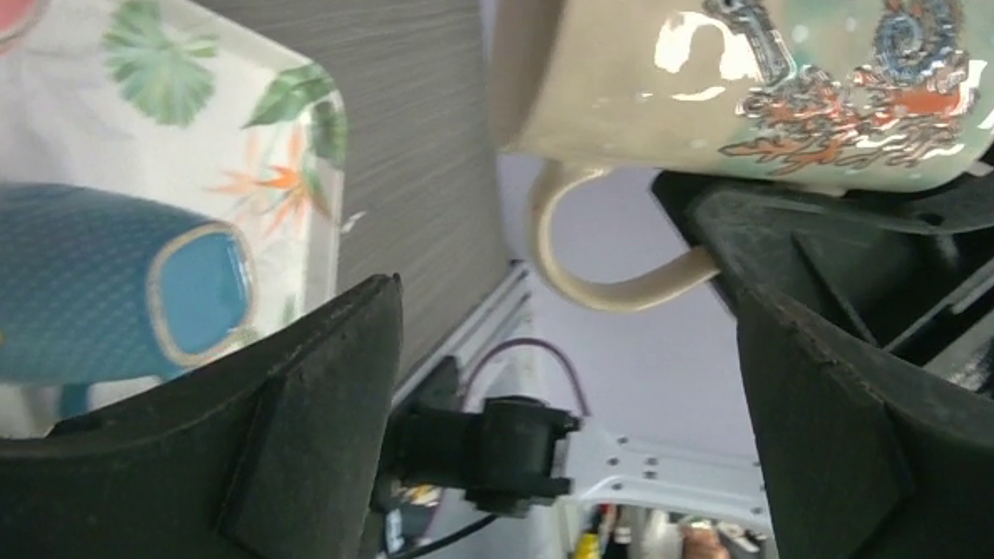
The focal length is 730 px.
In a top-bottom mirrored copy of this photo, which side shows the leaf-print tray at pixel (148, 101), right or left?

left

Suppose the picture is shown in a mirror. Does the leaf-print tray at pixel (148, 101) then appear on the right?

yes

